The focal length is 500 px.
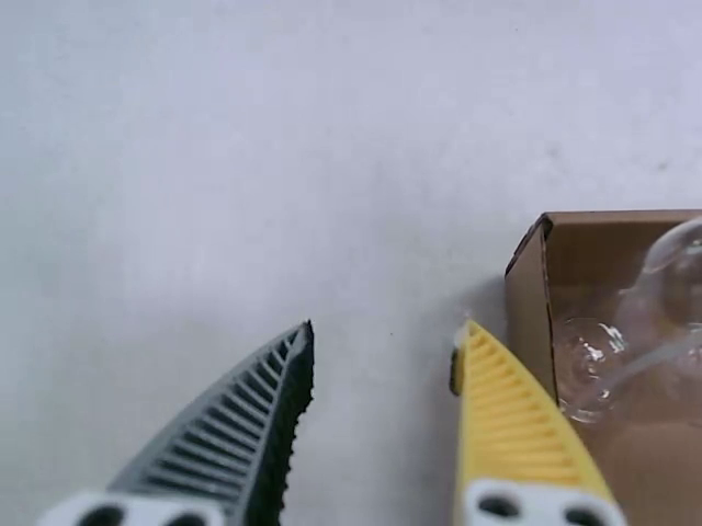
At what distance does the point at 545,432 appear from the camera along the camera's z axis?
9.4cm

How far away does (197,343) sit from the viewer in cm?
19.7

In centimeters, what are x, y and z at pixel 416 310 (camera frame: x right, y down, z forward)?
(3.0, 2.1, 19.9)

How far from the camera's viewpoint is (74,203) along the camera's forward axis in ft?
0.715

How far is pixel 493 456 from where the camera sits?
0.090 m

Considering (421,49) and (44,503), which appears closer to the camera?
(44,503)

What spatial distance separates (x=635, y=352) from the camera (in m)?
0.181

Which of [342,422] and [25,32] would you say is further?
[25,32]

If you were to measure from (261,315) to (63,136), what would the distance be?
12.6 cm

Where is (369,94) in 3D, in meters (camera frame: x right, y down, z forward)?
(0.013, -0.076, 0.233)

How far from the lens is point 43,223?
21.5 cm

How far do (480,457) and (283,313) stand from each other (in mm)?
121

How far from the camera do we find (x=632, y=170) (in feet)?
0.714

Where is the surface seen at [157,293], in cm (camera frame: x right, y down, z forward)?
(-7.5, 1.4, 20.4)

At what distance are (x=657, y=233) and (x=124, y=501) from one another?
0.153m

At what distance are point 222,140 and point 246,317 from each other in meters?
0.083

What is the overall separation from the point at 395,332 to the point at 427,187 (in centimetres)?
6.5

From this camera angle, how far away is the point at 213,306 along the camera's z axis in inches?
7.96

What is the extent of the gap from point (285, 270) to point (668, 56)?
206 mm

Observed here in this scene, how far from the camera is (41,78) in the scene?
0.781ft
